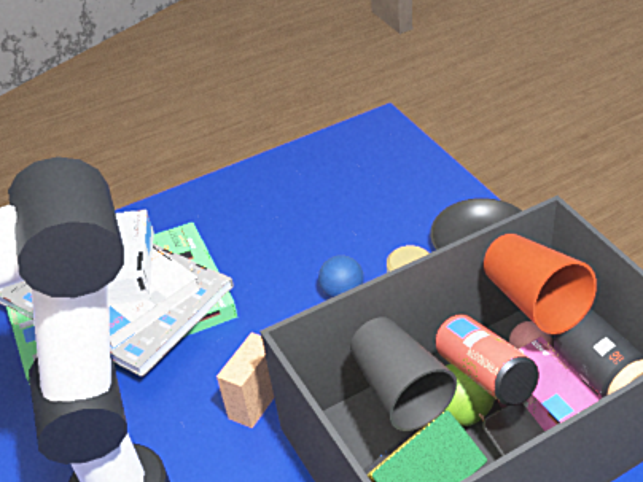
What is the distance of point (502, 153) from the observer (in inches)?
109.77

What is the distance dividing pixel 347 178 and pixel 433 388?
0.504 meters

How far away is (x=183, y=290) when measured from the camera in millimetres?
1144

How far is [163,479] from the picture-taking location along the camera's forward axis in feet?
3.200

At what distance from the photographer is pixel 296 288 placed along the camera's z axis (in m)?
1.203

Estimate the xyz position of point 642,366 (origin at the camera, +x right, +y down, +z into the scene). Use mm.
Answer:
(325, 128, 890)

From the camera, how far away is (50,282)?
0.730m

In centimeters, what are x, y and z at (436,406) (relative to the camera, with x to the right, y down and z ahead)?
(11.7, 16.8, 91.5)

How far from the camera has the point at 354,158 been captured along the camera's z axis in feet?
4.566

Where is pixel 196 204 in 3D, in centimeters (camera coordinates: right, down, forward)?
(-17.6, -5.2, 134.4)

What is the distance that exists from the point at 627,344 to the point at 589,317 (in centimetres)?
5.1

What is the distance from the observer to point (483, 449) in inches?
38.98

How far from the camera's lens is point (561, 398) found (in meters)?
0.935

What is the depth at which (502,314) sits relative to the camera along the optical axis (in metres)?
1.117
